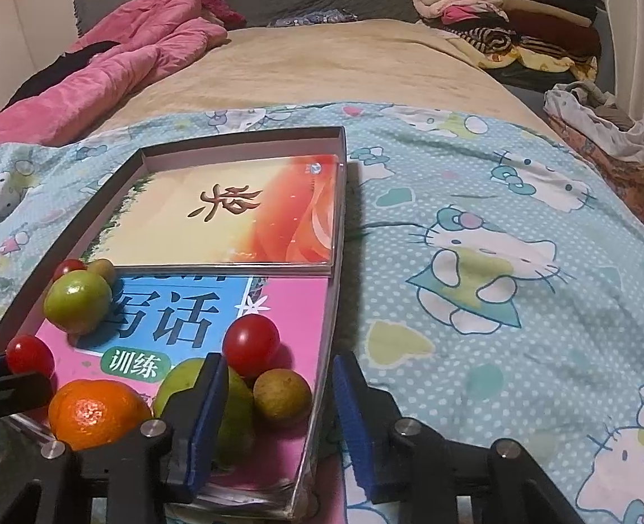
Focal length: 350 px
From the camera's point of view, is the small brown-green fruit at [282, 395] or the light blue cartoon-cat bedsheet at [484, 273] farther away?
Looks like the light blue cartoon-cat bedsheet.
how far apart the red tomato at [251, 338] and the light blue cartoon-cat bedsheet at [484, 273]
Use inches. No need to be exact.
Somewhere around 6 inches.
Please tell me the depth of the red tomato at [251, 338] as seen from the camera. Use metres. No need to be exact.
Around 0.15 metres.
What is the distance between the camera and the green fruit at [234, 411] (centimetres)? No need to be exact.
12 centimetres or so.
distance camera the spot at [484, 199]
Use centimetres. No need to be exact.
26 centimetres from the camera.
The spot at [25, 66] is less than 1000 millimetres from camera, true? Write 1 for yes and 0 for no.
0
